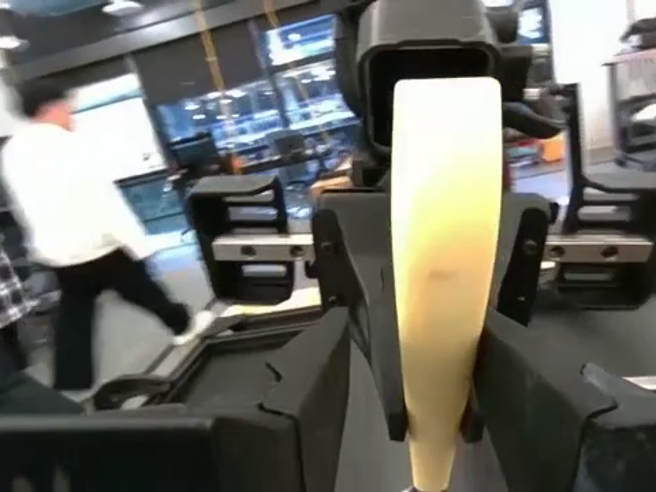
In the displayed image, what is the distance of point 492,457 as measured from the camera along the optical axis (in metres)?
0.346

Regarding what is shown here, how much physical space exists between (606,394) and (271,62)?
442.2cm

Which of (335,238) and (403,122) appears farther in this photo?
(335,238)

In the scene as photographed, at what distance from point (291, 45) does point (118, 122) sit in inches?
75.08

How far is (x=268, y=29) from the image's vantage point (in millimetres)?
4036

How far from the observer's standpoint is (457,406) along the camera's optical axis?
0.341 ft

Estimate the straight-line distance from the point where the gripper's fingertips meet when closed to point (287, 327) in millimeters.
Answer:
556

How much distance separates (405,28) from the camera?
0.156 m

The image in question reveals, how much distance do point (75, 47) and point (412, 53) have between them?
5149mm

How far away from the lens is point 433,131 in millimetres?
74

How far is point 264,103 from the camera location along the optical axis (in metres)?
4.206

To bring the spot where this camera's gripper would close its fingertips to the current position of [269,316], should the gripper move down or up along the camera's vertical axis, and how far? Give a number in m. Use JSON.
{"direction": "down", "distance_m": 0.089}

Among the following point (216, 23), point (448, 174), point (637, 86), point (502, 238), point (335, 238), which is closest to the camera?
point (448, 174)

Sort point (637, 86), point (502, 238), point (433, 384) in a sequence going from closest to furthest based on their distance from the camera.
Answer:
point (433, 384)
point (502, 238)
point (637, 86)

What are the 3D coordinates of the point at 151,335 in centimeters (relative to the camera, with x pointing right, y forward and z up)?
(-115.2, 300.6, -58.8)

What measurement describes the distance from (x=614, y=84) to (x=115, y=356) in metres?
4.235

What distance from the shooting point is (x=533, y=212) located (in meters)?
0.142

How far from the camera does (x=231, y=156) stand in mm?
4419

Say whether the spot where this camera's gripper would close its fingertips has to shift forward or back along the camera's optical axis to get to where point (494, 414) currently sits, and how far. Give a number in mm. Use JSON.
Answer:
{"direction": "back", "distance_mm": 22}

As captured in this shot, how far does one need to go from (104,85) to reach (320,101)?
214.7 cm

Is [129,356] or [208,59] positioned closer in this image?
[129,356]

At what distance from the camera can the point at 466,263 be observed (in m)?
0.082

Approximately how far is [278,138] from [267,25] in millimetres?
992

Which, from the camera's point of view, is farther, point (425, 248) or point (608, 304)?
point (608, 304)

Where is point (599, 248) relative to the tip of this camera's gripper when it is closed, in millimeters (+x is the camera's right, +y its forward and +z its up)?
(84, 53, 19)

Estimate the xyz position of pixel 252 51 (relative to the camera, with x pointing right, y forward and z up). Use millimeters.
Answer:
(-680, 4115, 1776)

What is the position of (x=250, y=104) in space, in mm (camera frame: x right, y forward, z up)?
(-711, 4235, 1325)
